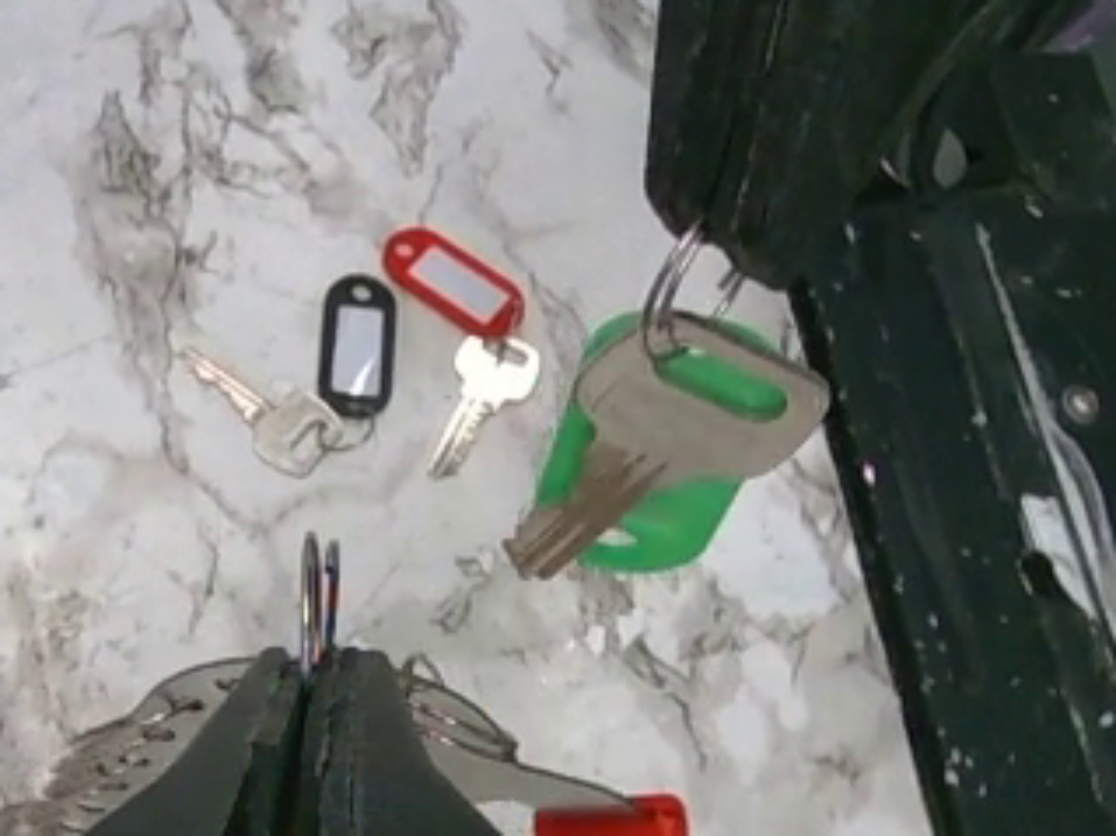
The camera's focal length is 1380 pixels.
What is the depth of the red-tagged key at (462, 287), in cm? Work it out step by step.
Actual size ≈ 4.9 cm
Edge pixels: (386, 239), (519, 324)
Size in pixels = √((519 - 386)² + (324 - 239)²) = 158 px
Distance from the camera = focal length · actual size / size in pixels = 1380 · 4.9 / 158 = 42.8 cm
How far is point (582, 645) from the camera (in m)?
0.385
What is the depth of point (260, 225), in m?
0.426
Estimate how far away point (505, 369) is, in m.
0.414
